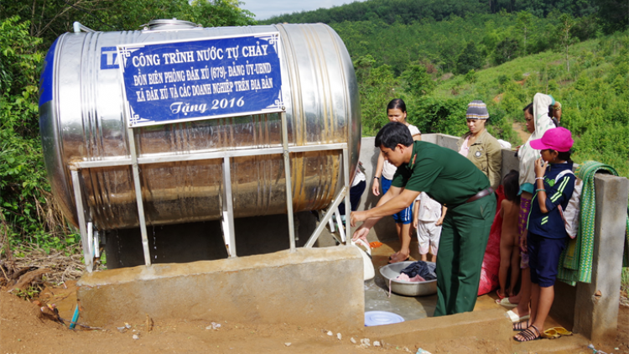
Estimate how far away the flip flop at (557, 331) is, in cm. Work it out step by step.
Opposite edges: (544, 335), (570, 331)
Actual size ~ 24.0 cm
Size in pixels = sqrt((570 - 544)**2 + (335 - 331)**2) = 26 px
Focal length ~ 470 px
Depth = focal length * actual size / size in pixels = 470 * 24.0 / 26 = 433.8 cm
